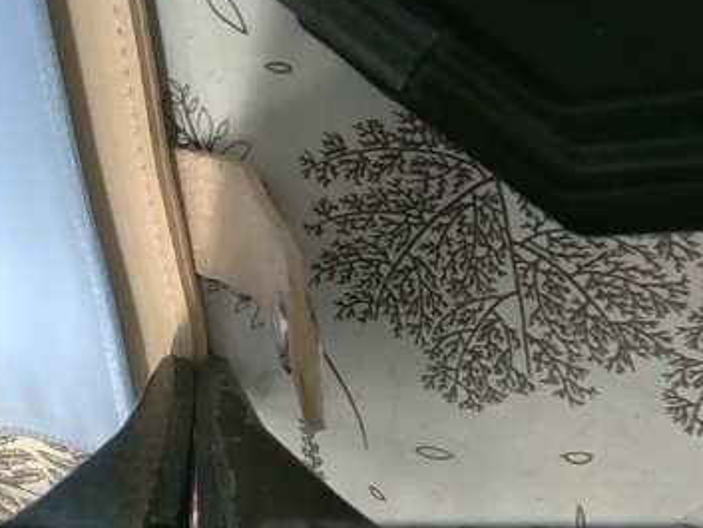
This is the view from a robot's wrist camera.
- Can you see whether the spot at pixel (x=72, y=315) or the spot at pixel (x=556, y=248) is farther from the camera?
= spot at pixel (x=72, y=315)
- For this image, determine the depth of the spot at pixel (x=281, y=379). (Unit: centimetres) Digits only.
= 14.5
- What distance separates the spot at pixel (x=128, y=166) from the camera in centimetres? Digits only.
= 13.2
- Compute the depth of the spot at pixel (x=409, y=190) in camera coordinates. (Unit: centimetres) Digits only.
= 12.3
